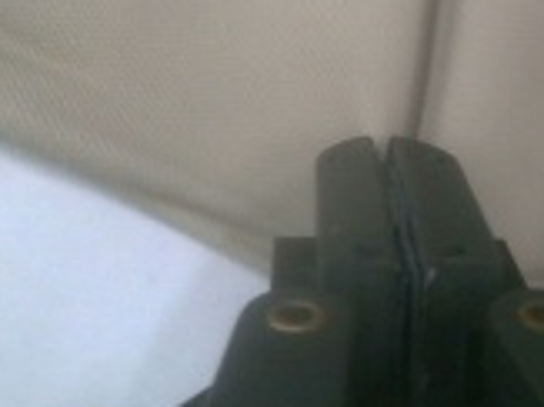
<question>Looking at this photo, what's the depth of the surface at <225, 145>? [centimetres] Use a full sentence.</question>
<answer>The z-distance from the camera to the surface at <225, 145> is 10.6 centimetres.</answer>
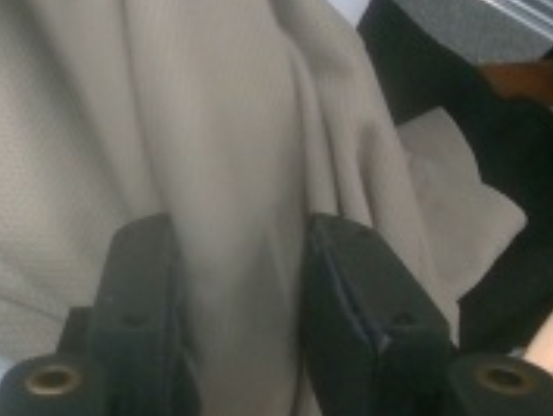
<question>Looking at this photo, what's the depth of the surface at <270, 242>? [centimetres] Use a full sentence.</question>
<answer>The z-distance from the camera to the surface at <270, 242> is 10.6 centimetres.</answer>
